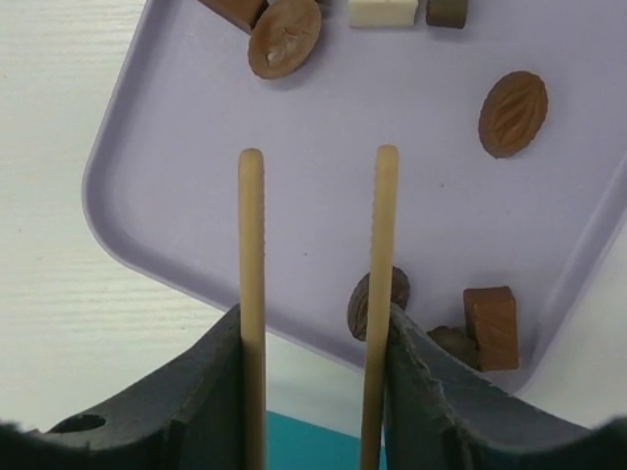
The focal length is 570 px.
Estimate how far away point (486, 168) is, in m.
0.25
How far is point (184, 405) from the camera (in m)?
0.08
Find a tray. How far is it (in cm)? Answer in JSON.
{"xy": [602, 9], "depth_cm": 23.5}
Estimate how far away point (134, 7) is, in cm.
24.9
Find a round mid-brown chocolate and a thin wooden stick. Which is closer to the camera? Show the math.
Round mid-brown chocolate: at (287, 28), depth ≈ 22.7 cm
Thin wooden stick: at (372, 360), depth ≈ 12.5 cm
Compare the depths: 12.5 < 22.7
Answer: thin wooden stick
